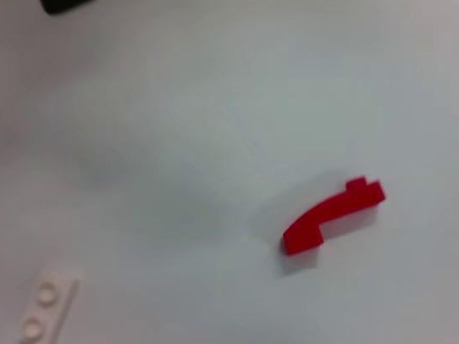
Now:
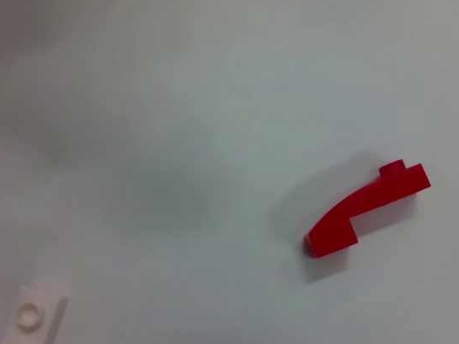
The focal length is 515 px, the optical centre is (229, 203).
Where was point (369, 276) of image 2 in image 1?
[334, 274]
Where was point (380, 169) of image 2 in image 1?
[347, 183]
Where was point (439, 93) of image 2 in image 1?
[400, 121]
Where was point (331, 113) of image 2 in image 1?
[308, 134]
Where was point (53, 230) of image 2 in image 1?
[71, 223]
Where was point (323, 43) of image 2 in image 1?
[305, 76]
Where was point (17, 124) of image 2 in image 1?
[45, 133]
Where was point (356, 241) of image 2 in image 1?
[321, 243]
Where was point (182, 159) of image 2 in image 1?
[181, 168]
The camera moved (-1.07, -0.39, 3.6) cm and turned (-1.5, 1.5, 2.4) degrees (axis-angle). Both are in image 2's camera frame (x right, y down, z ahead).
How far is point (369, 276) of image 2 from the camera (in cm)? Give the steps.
In image 1: (334, 274)
Lens distortion: small
Corrected for the turn = (334, 274) rotated by (1.5, -1.5, -2.4) degrees = (322, 256)
Shift in x = 322 - 369 = -47 px
Pixels from centre = 322 - 229 = 93 px
Depth = (focal length * move right - pixels from centre * move ahead) / shift = (515 * (-1.07) - 93 * 3.6) / (-47) = (-551.05 - 334.8) / (-47) = -885.85 / (-47) = 18.8 cm
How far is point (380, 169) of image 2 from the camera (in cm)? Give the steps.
In image 1: (347, 183)
Lens distortion: small
Corrected for the turn = (347, 183) rotated by (1.5, -1.5, -2.4) degrees = (332, 165)
Shift in x = 332 - 380 = -48 px
Pixels from centre = 332 - 229 = 103 px
Depth = (focal length * move right - pixels from centre * move ahead) / shift = (515 * (-1.07) - 103 * 3.6) / (-48) = (-551.05 - 370.8) / (-48) = -921.85 / (-48) = 19.2 cm
